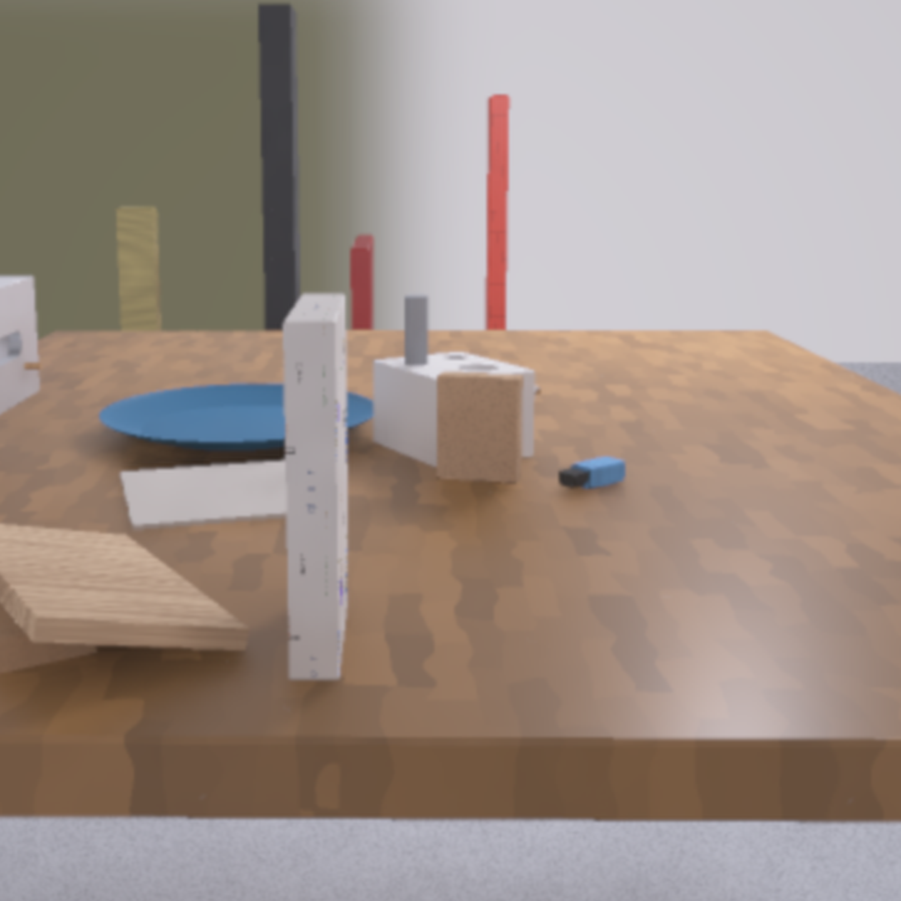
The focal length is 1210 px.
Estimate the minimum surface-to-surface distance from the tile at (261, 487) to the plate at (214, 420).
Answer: roughly 1.3 centimeters
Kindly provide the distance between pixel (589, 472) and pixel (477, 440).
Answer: roughly 6.7 centimeters
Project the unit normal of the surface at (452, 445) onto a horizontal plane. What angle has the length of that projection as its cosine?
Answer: roughly 0 deg
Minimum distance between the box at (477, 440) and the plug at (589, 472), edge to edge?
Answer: roughly 2.4 centimeters
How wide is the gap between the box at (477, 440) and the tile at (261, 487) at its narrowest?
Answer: roughly 7.2 centimeters
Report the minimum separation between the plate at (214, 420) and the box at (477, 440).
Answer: roughly 8.0 centimeters
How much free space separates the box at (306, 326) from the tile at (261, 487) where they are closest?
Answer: roughly 12.0 centimeters
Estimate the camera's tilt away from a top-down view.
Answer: roughly 76 deg
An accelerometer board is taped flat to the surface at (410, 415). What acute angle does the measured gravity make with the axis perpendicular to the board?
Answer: roughly 90 deg
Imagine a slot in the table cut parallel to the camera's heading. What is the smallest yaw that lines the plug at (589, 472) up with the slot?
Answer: roughly 49 deg
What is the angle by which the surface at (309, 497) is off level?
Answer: roughly 90 deg
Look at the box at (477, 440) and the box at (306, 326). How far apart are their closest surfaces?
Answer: roughly 20.3 centimeters
